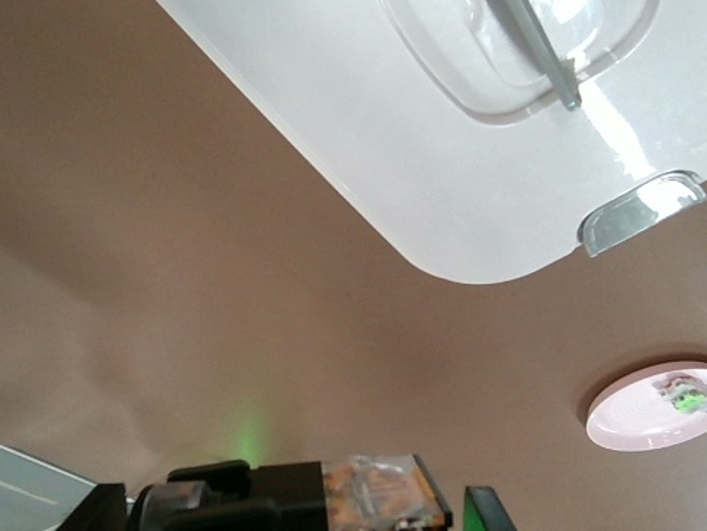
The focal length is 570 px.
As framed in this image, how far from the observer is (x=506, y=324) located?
0.60 meters

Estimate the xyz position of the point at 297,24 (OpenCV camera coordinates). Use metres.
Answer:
(-0.023, -0.099, 0.239)

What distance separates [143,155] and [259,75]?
0.23 m

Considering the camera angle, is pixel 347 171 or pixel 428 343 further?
pixel 428 343

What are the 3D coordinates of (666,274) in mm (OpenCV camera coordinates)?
(306, 9, 566)

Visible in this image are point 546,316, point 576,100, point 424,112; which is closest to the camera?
point 576,100

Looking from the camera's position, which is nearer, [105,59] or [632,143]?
[632,143]

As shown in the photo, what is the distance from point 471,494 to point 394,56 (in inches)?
7.26

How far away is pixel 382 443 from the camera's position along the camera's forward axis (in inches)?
29.69

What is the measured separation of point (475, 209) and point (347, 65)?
0.340 ft

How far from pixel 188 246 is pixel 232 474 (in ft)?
1.24

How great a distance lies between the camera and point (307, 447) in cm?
75.4

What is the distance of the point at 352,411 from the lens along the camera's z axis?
2.289 feet

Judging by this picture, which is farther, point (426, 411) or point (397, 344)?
point (426, 411)

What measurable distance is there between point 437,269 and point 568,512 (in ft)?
2.61

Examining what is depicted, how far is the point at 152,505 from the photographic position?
0.434 ft

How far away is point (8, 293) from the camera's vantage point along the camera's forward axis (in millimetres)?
535

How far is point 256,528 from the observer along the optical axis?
0.406ft

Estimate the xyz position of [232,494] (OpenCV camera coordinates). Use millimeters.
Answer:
(-31, 58, 140)

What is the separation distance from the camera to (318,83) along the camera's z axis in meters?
0.26

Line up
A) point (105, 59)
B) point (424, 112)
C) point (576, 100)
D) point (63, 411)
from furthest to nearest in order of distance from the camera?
point (63, 411)
point (105, 59)
point (424, 112)
point (576, 100)

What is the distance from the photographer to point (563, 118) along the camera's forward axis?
0.28 meters

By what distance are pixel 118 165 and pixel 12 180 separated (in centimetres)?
9.0
